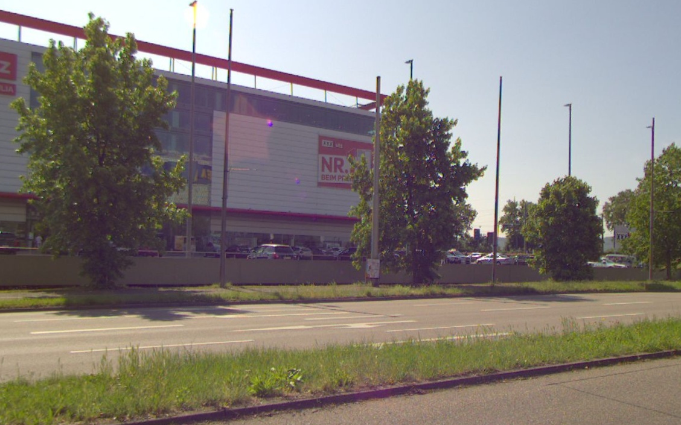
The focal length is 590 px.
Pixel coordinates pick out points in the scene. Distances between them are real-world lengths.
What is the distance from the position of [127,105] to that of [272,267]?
11.9 m

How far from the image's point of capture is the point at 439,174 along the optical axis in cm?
3189

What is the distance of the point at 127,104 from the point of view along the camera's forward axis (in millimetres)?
24706

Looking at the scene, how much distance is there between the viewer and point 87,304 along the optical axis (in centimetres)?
1679

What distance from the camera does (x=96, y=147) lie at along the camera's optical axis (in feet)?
76.9

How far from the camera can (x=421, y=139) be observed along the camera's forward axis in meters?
31.6

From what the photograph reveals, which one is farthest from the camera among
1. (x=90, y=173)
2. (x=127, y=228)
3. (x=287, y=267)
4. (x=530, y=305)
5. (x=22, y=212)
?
(x=22, y=212)

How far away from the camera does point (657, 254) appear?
46847 millimetres

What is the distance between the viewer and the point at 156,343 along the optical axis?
30.7ft

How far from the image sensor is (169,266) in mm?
29376

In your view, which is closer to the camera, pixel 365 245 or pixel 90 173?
pixel 90 173

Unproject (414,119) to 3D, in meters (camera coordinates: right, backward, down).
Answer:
(3.56, -29.04, -4.29)

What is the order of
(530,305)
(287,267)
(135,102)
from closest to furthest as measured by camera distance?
1. (530,305)
2. (135,102)
3. (287,267)

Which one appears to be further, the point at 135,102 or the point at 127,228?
the point at 135,102

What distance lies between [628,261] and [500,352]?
52294 millimetres

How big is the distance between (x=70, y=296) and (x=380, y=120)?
19.8 metres

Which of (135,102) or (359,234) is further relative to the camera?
(359,234)

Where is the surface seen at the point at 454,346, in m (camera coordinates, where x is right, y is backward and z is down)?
(1.42, -7.35, 1.61)

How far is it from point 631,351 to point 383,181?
76.3 ft

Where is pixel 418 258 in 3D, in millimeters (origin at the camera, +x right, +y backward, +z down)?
(4168, -31934, 2420)

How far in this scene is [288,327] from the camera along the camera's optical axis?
448 inches

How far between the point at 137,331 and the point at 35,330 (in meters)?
1.94

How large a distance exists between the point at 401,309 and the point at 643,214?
37.4m
